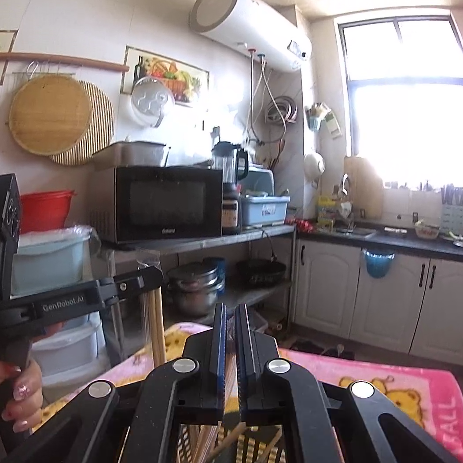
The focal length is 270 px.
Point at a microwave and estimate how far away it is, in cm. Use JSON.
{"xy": [135, 203], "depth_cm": 85.5}
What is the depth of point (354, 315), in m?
1.465
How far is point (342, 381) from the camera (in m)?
0.516
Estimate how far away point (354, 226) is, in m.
1.791
